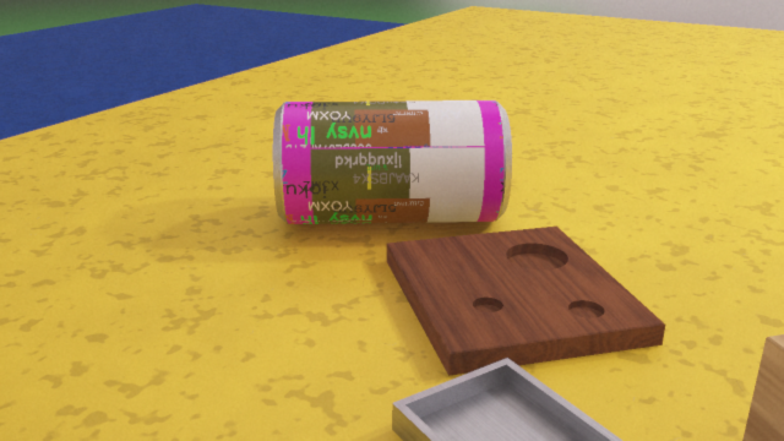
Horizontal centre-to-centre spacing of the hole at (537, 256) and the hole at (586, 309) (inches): 2.0
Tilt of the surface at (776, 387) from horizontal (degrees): 90
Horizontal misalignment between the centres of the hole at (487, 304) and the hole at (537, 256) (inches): 2.2
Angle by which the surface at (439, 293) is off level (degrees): 0
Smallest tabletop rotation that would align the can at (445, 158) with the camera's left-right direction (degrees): 3
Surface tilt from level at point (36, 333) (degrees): 0
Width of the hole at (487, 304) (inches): 0.5
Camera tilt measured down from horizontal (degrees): 23
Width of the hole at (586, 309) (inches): 0.6
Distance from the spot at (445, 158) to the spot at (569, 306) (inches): 4.1
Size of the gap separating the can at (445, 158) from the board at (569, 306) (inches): 0.6
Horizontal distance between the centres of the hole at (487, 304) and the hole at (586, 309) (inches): 1.6
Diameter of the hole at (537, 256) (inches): 1.2
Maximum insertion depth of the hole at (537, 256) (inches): 0.2
